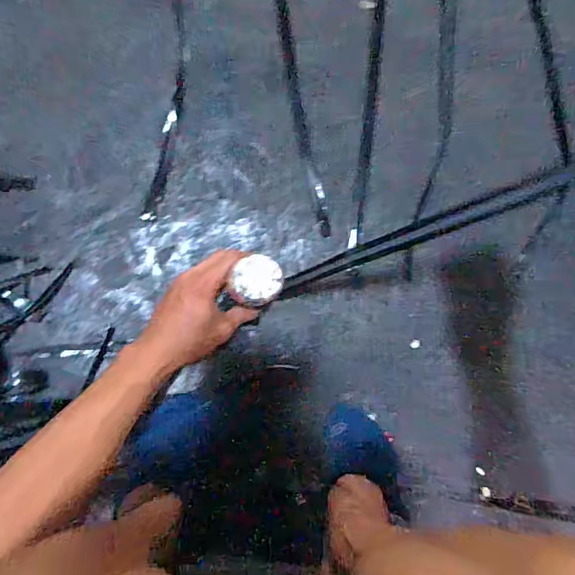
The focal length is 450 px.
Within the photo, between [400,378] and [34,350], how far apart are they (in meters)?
0.454

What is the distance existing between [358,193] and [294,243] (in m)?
0.110

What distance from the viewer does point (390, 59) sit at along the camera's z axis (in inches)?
24.21

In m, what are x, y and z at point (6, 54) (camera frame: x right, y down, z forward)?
(-0.363, -0.301, 0.553)

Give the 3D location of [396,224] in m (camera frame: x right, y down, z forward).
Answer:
(0.148, -0.088, 0.614)

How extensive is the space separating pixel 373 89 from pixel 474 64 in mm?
152

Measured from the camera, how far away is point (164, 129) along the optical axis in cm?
58.0

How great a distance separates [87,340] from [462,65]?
619mm

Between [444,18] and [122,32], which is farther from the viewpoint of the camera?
[444,18]

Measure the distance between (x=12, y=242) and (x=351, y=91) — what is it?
475 mm

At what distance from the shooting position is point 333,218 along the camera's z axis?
0.602 meters

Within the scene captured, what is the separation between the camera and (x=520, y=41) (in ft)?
2.018

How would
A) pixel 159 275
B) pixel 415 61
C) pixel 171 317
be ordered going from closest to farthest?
pixel 171 317
pixel 159 275
pixel 415 61

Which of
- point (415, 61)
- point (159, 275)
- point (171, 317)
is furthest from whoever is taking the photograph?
point (415, 61)

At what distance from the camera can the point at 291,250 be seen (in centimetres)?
60.1

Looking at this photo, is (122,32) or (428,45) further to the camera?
(428,45)

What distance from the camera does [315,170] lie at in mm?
605

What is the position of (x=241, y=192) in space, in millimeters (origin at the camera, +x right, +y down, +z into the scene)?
(-61, -128, 592)

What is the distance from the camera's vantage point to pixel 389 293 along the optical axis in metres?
0.608

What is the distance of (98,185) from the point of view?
56.6 centimetres

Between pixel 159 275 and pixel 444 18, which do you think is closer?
pixel 159 275

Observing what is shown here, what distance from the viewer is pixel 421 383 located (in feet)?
2.020

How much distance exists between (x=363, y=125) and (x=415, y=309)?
0.851ft
